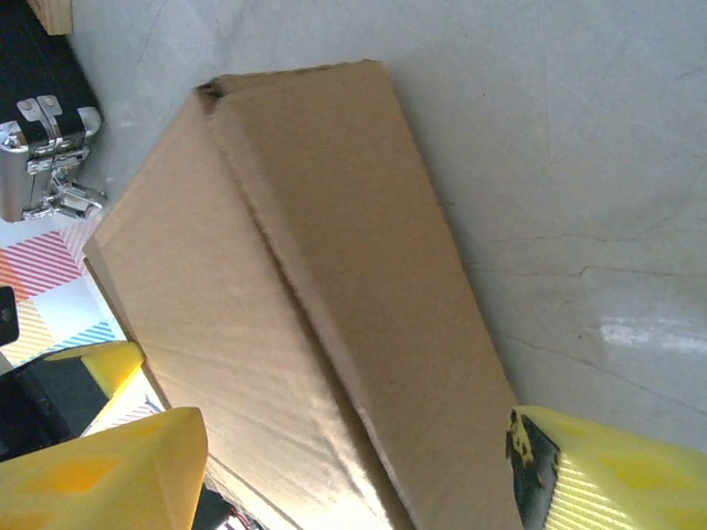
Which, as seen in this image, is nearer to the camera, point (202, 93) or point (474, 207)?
point (202, 93)

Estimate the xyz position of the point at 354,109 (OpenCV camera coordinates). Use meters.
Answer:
(0.001, -0.039, 0.107)

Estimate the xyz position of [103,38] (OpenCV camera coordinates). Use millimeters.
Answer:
(-143, -134, 252)

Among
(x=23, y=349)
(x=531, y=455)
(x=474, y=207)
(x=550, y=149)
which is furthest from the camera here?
(x=23, y=349)

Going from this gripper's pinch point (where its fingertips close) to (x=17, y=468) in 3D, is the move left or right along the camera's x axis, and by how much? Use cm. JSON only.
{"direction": "left", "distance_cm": 5.3}

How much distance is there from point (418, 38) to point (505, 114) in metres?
0.03

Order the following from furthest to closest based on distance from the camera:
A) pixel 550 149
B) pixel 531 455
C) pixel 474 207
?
pixel 474 207, pixel 550 149, pixel 531 455

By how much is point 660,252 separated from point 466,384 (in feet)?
0.19

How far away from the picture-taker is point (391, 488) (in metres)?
0.11

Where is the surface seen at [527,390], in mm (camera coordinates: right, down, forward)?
(58, 40, 139)

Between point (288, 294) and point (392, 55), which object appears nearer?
point (288, 294)

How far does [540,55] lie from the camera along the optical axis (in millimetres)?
95

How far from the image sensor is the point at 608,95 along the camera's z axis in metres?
0.09

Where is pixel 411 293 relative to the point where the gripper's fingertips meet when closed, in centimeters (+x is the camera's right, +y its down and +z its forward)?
(1.5, -2.8, 2.1)

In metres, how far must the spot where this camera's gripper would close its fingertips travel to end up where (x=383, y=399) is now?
0.02

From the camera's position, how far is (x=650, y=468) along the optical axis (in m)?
0.07

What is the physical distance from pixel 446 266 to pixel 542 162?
0.119 feet

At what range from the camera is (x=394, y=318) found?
0.11 metres

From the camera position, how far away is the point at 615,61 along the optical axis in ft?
0.28

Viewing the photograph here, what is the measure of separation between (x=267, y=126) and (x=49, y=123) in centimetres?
26.1

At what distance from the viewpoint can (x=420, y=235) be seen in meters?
0.12

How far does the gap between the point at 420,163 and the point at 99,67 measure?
0.842 feet

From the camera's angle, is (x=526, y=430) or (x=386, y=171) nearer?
(x=526, y=430)

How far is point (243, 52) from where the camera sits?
16.7 centimetres

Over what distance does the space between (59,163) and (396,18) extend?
0.30m

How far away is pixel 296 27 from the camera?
0.465 ft

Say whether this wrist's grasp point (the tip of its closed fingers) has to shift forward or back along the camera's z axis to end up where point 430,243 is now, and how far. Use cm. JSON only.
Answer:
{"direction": "forward", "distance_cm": 2.6}
